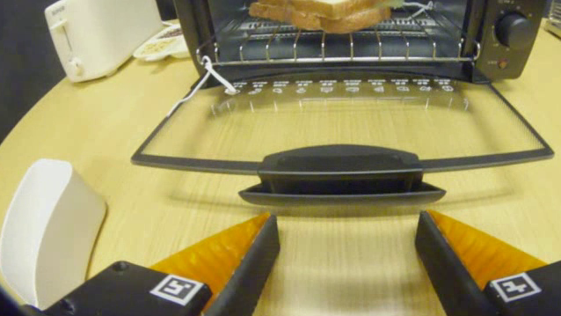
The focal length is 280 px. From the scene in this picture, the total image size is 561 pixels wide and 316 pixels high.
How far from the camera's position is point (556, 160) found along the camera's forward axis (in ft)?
0.459

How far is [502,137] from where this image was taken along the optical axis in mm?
168

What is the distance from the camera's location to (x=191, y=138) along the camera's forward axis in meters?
0.223

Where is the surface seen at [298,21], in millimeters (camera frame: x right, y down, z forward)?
(10, -128, 209)

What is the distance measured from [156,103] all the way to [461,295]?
0.310m

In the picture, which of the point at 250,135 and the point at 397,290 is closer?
the point at 397,290

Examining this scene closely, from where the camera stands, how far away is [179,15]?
0.695 feet

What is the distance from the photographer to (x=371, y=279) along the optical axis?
0.426 feet

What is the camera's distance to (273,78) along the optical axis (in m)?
0.273

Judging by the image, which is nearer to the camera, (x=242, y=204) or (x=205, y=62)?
(x=242, y=204)

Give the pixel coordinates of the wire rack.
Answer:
(331, 43)

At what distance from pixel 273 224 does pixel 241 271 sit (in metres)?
0.044

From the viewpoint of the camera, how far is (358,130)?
20.3cm

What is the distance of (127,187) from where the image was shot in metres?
0.198

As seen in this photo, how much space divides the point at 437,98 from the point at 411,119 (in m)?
0.045

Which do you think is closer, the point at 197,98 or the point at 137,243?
the point at 137,243

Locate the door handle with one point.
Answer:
(341, 166)

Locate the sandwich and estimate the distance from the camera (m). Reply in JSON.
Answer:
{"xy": [324, 3], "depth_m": 0.181}

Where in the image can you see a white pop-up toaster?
(99,22)

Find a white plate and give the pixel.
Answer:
(47, 226)

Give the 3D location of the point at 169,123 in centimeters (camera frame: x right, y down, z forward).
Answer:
(-10.2, -3.0, 24.1)

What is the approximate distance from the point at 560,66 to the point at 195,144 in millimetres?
448
